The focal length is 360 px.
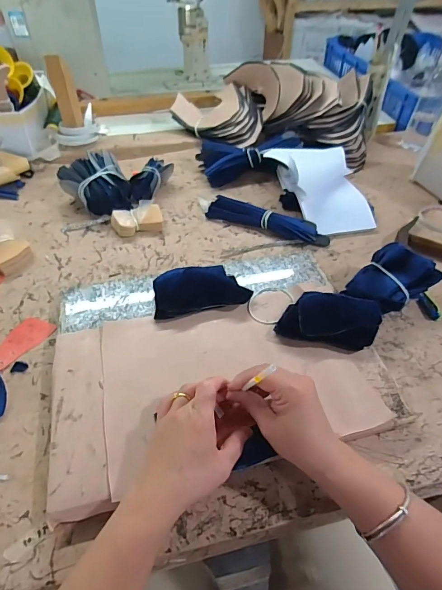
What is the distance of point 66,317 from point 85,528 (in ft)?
0.85

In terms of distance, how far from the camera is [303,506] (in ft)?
1.21

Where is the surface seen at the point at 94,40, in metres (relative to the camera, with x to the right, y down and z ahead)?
(-0.307, -0.615, 0.874)

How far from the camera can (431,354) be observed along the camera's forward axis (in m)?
0.49

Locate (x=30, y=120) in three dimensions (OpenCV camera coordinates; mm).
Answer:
(-389, -355, 736)

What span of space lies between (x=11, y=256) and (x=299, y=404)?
1.626ft

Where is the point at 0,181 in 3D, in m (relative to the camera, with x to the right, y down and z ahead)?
(-0.433, -0.223, 0.709)

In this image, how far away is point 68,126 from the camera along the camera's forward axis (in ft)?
2.54

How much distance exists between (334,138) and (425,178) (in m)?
0.20

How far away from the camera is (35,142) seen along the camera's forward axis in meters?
0.76

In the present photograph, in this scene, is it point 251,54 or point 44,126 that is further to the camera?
point 251,54

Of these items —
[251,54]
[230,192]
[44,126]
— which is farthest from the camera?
[251,54]

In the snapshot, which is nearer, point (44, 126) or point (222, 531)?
point (222, 531)

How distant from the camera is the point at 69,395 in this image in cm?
41.9

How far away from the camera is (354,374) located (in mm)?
448

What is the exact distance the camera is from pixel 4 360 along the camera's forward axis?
18.51 inches

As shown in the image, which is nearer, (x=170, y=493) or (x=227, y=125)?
(x=170, y=493)

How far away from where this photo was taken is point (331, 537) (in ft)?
1.52

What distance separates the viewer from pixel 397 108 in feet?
3.14

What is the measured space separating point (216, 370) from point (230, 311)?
0.09 metres

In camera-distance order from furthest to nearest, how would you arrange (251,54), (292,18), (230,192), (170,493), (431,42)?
(251,54), (292,18), (431,42), (230,192), (170,493)

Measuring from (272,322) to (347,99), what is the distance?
2.087 ft

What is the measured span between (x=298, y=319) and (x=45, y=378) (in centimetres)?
33.3
